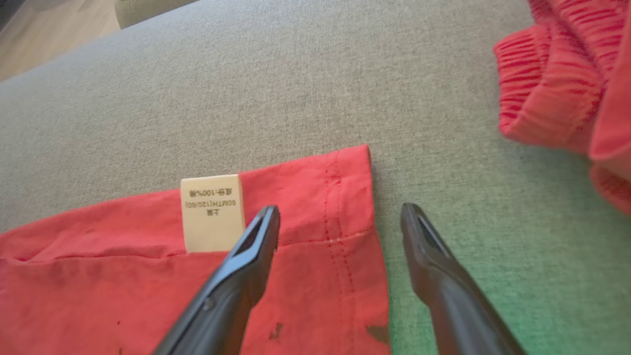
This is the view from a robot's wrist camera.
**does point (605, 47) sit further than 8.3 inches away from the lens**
no

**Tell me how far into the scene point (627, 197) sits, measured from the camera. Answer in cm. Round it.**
Approximately 8 centimetres.

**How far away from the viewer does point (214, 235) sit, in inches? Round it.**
It's about 5 inches away.

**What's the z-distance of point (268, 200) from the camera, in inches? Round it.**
It's 5 inches away.

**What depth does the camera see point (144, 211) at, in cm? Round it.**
Point (144, 211) sits about 16 centimetres away.

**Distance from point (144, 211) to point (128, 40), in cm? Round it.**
Looks like 22 centimetres.

